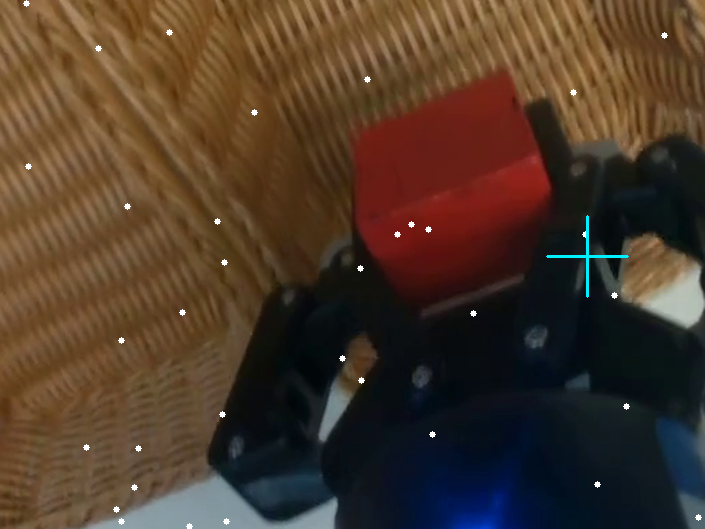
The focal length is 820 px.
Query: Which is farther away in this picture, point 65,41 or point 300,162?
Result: point 300,162
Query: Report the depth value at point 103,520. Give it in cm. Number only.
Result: 40.1
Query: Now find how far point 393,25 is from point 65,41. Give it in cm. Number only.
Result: 12.3
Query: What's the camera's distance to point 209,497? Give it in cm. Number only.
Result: 48.7
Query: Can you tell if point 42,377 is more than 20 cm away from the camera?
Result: yes
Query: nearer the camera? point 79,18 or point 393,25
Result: point 79,18
